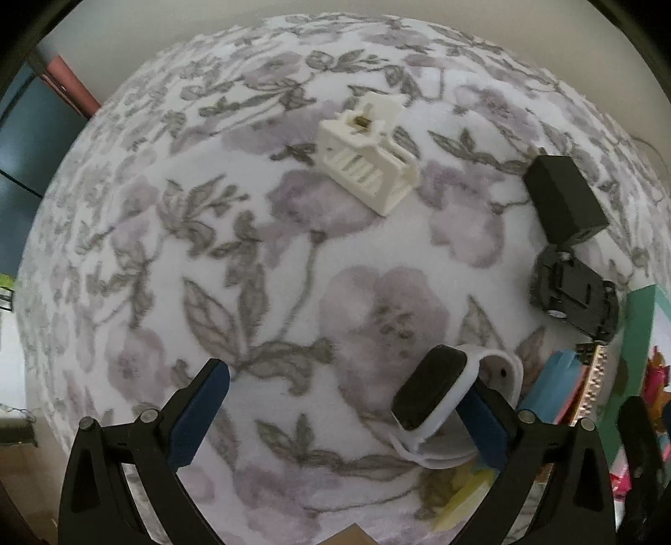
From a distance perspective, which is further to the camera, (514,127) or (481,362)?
(514,127)

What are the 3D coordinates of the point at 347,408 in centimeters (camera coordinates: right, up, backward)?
(0.6, -5.7, -11.2)

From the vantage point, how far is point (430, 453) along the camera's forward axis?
81 mm

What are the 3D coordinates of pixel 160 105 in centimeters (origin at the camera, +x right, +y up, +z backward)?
(-21.5, 22.6, -20.1)

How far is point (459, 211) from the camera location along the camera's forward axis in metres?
0.125

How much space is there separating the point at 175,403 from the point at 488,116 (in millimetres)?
249

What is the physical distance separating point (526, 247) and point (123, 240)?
282mm

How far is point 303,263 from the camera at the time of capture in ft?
0.424

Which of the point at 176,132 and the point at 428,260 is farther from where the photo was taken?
the point at 176,132

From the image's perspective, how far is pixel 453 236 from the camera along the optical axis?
0.123m

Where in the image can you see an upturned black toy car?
(575, 300)

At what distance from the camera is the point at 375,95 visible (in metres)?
0.094

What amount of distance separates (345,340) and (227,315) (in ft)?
0.208

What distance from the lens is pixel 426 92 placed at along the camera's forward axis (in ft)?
0.480

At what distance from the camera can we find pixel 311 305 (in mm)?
124

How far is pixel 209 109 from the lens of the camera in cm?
17.6

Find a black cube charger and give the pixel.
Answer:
[564,203]

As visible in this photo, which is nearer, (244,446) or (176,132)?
(244,446)

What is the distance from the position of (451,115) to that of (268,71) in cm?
17.7
